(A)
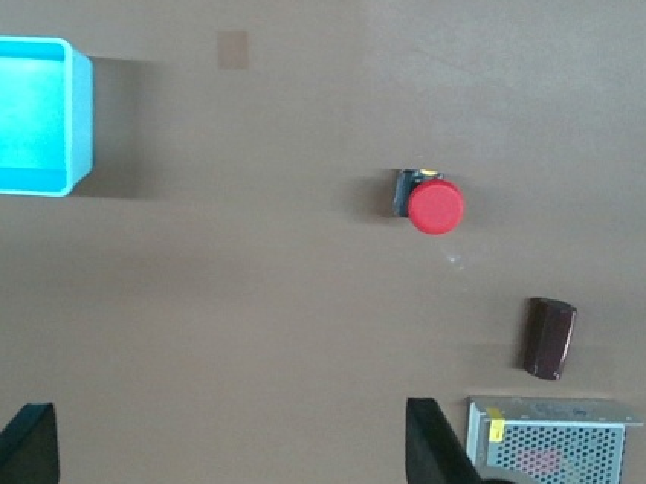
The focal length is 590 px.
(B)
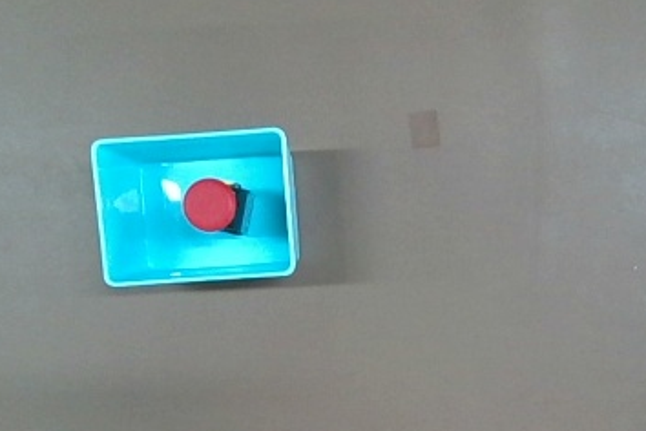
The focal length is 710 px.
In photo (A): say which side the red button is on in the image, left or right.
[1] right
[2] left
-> [1] right
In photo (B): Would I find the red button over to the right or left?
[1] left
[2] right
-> [1] left
